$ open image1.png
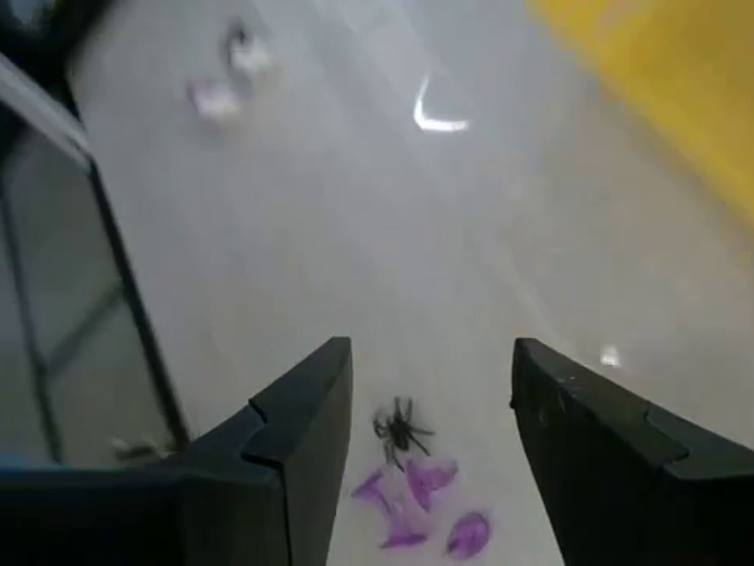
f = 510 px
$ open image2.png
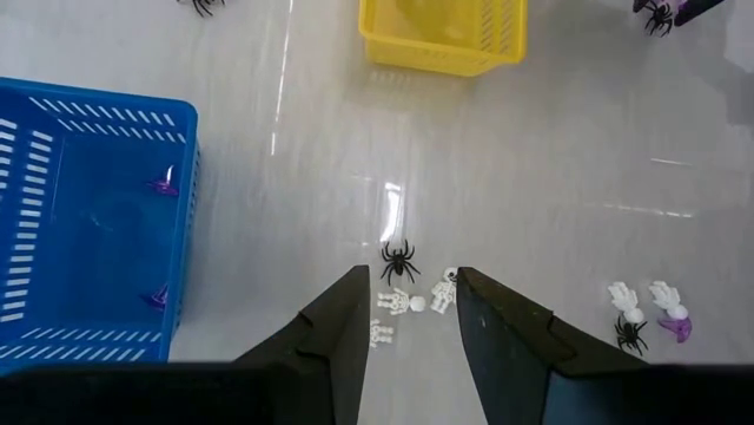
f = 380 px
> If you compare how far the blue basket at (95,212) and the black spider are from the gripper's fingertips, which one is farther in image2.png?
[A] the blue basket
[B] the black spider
A
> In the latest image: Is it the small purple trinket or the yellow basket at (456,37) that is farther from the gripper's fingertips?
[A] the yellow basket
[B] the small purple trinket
A
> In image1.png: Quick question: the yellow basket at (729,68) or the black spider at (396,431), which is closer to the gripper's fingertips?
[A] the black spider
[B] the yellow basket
A
